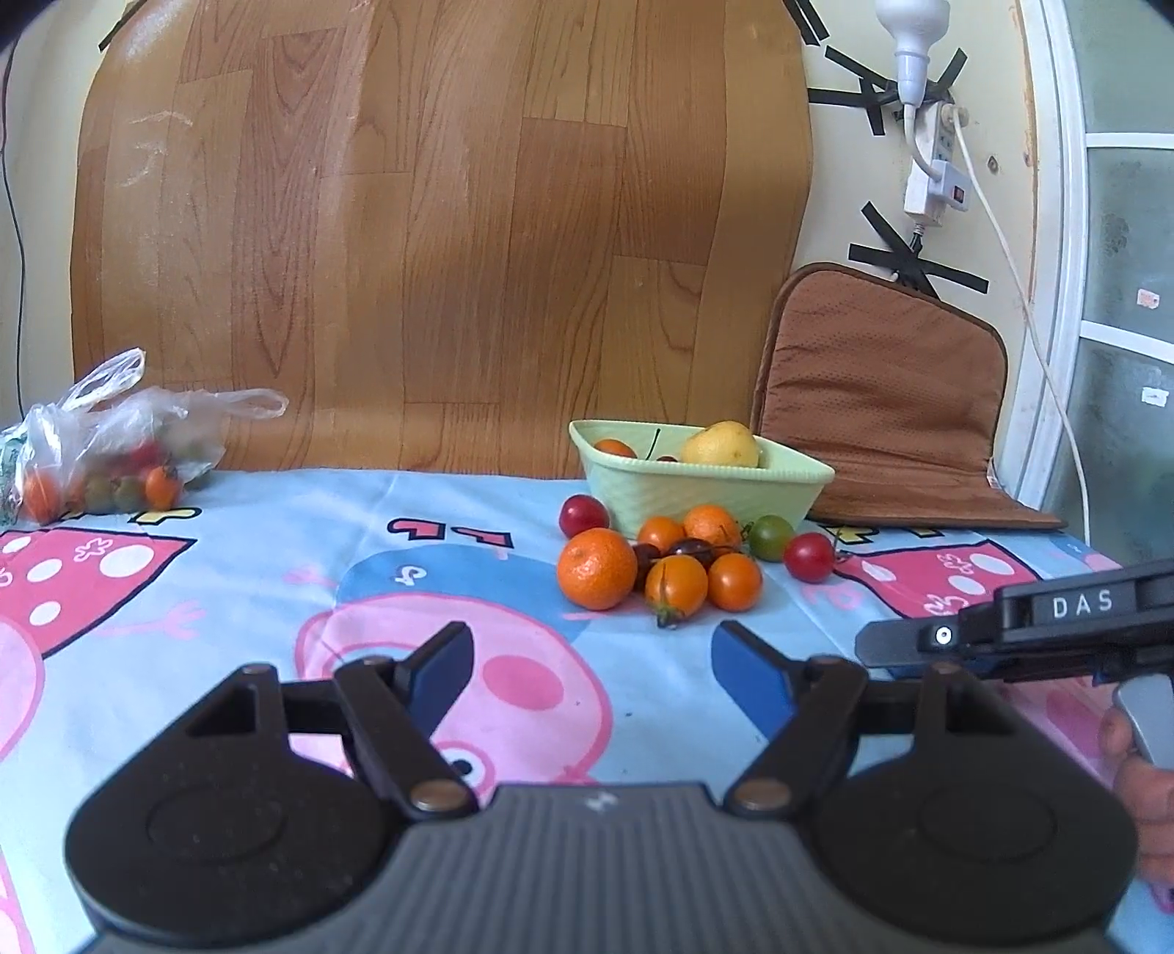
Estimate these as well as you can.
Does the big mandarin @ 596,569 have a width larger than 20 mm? yes
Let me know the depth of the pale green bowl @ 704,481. 321 mm
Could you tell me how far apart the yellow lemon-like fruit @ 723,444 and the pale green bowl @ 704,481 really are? 114 mm
